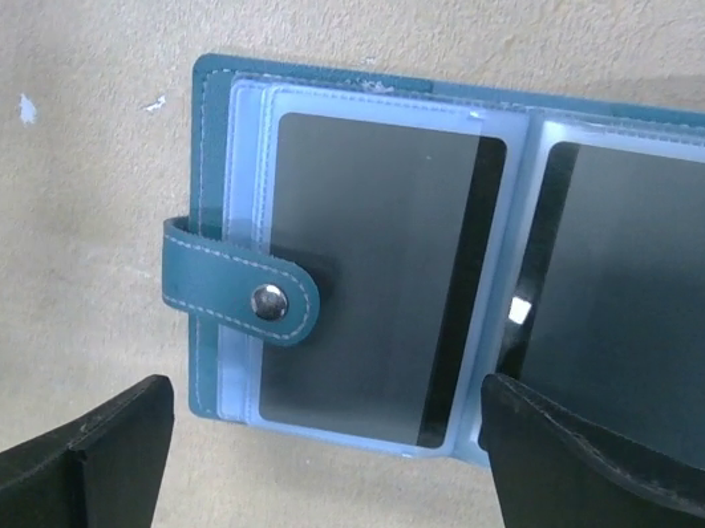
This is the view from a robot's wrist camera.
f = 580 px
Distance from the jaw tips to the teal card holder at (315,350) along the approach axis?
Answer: The teal card holder at (315,350): 10 millimetres.
